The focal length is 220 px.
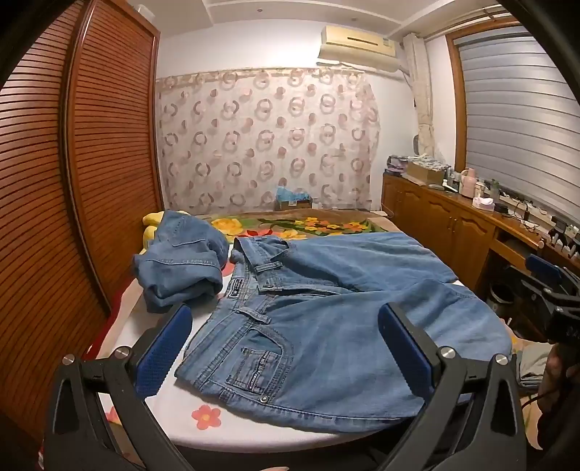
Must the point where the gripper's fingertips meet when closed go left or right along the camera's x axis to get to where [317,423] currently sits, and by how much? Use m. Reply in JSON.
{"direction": "right", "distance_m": 0.034}

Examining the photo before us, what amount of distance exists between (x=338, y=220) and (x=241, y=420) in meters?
1.46

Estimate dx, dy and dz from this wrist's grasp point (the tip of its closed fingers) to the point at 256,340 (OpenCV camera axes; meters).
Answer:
(-0.036, 0.093, 0.148)

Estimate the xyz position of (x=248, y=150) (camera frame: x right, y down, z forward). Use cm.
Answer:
(-35.2, -92.5, 208.5)

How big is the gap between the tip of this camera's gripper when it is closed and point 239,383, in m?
0.16

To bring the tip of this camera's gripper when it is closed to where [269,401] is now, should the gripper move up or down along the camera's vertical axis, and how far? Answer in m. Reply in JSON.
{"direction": "down", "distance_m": 0.128}

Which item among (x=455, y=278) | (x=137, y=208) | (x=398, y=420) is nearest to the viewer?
(x=398, y=420)

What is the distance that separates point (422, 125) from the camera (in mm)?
1762

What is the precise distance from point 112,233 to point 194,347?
2.639 feet

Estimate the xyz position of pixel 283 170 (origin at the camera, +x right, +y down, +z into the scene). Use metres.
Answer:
(-0.004, -0.746, 2.202)

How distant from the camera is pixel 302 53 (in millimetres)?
1677

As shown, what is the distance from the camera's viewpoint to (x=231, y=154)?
2081 mm

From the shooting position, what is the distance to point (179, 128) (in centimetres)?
188.1

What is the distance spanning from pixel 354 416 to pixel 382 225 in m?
1.46

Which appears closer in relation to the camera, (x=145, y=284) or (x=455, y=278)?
(x=145, y=284)

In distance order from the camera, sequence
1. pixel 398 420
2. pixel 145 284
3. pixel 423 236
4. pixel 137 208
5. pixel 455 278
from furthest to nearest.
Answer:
pixel 423 236
pixel 137 208
pixel 455 278
pixel 145 284
pixel 398 420

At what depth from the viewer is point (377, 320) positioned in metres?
0.28

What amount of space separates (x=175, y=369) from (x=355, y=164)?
2.36m

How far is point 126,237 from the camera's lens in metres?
0.86

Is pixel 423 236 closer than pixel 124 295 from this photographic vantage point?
No

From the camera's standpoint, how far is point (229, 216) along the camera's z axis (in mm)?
1550

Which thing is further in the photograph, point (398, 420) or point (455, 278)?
point (455, 278)

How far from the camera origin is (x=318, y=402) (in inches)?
7.53

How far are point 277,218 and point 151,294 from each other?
1.30 metres

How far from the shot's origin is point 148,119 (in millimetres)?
983

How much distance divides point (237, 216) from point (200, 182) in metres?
0.92

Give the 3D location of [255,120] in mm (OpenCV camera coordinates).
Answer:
(-285, -1211, 1965)
